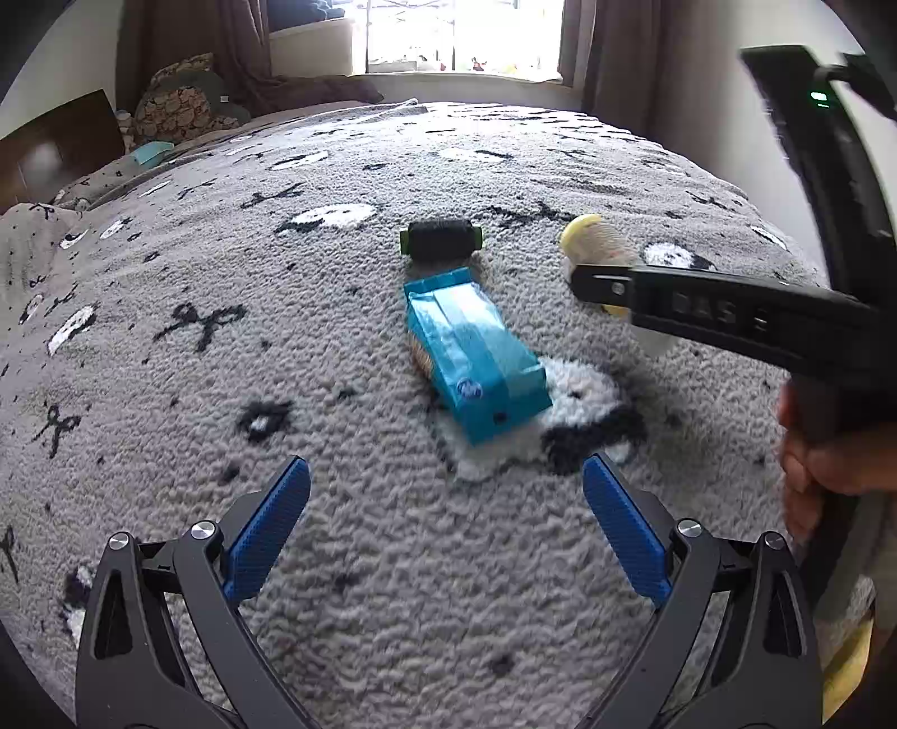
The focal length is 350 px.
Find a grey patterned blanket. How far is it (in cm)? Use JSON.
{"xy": [223, 392], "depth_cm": 14.8}
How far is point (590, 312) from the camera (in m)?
0.193
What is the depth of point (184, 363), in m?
0.162
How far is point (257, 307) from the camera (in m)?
0.196
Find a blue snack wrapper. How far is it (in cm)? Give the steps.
Location: (477, 359)
Edge pixels: (429, 378), (506, 327)
Span in pixels = sqrt((506 - 429)^2 + (378 - 327)^2) = 92 px
Actual span ≈ 4.1 cm
Depth = focal length * actual span / span in pixels = 350 * 4.1 / 92 = 15.6 cm
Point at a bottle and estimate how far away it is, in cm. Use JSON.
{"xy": [593, 240], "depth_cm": 15.6}
